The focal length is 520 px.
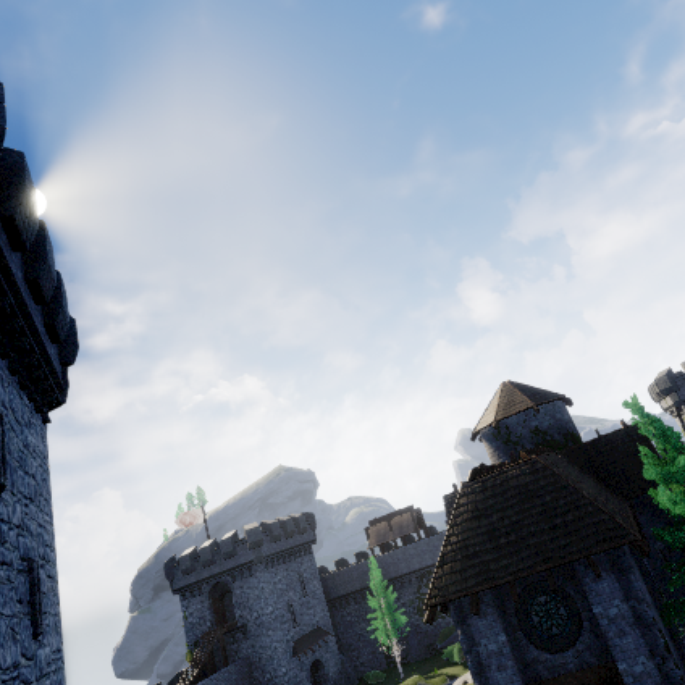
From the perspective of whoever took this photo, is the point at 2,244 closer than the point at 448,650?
Yes

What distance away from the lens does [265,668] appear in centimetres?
4944

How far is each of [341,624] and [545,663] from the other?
50671mm

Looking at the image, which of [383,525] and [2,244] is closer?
[2,244]

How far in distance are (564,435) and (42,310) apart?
83.6 ft

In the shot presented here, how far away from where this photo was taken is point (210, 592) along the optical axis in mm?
53762

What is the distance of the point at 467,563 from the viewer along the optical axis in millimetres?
17550

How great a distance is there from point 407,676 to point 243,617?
1634 centimetres

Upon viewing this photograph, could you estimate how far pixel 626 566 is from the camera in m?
15.4

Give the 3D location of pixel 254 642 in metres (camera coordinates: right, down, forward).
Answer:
(-7.47, 26.87, 50.39)

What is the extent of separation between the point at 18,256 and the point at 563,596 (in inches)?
710

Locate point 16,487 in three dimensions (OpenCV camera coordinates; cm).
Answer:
(-692, 305, 1231)

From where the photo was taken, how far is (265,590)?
51.0 m

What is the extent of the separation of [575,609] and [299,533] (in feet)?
147

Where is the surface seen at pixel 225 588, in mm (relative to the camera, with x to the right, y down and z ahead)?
(-10845, 23633, 53888)

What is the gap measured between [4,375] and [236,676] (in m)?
45.4

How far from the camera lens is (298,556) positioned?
2250 inches

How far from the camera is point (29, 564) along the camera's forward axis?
1243 centimetres

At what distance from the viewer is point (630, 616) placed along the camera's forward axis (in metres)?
15.0

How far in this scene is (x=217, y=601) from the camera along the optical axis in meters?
53.7

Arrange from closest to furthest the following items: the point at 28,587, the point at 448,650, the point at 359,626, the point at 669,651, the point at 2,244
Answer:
the point at 2,244 → the point at 28,587 → the point at 669,651 → the point at 448,650 → the point at 359,626

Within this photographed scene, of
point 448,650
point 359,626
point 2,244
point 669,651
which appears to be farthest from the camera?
point 359,626

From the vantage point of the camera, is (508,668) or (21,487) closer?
(21,487)
